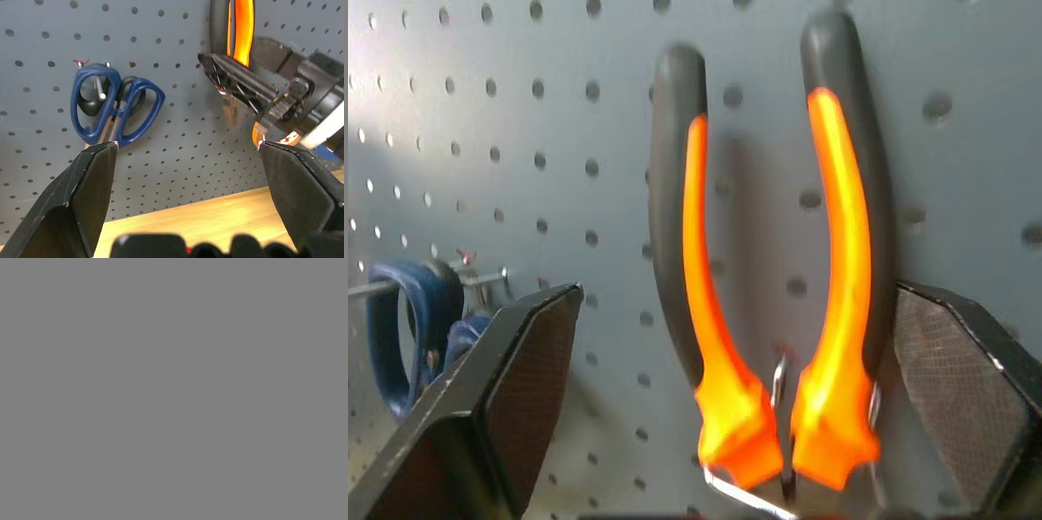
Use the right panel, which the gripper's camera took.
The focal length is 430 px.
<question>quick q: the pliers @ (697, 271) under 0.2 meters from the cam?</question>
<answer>yep</answer>
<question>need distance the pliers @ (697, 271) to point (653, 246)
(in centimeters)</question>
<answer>1.3</answer>
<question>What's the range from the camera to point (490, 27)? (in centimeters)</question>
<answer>15.0</answer>
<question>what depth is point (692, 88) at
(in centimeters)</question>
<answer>9.5</answer>
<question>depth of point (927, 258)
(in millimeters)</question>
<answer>106</answer>
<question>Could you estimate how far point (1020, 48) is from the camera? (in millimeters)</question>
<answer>87</answer>
